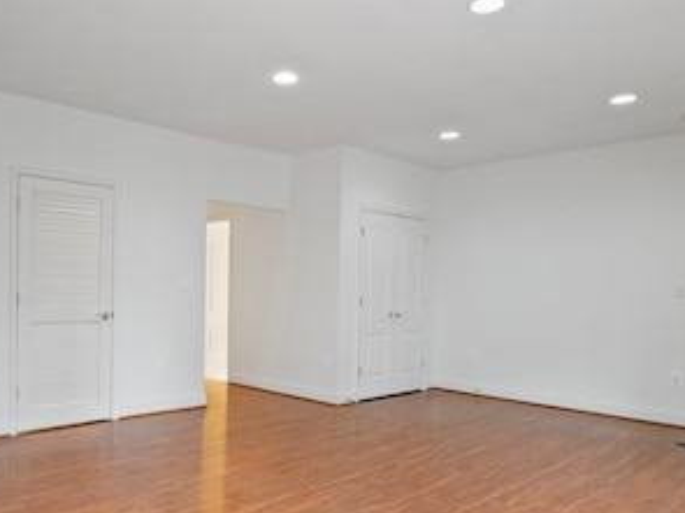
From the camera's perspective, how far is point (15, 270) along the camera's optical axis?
179 inches

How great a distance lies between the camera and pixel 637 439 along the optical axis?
5297 mm

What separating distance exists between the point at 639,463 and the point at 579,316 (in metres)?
2.20

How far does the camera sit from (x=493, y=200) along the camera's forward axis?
7268mm

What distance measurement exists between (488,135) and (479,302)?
6.79 feet

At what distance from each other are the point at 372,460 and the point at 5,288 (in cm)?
309

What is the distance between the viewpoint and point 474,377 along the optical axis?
7259 mm

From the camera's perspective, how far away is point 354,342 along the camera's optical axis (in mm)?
6474

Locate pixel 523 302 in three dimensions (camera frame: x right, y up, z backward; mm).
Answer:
(1907, -541, -6970)

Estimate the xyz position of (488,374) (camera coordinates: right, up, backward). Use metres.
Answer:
(1.60, -1.38, -7.15)

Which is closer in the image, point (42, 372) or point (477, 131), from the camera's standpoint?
point (42, 372)

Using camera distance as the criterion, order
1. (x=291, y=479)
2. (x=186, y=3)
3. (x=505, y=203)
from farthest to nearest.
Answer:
1. (x=505, y=203)
2. (x=291, y=479)
3. (x=186, y=3)

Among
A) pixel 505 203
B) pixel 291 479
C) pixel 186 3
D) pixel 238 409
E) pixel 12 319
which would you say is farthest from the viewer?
pixel 505 203

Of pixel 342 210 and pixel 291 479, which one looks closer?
pixel 291 479

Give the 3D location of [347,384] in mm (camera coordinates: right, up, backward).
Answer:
(8, -1355, -6366)

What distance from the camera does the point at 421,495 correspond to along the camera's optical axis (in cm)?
360

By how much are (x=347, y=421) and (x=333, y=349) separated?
1.01 meters

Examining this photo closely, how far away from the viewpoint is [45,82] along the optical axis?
4.32 m

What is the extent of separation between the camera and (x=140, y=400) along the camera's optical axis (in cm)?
541

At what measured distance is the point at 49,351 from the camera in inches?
187

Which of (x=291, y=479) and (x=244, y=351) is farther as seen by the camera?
(x=244, y=351)

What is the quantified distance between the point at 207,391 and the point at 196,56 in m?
4.18

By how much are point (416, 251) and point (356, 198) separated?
48.8 inches
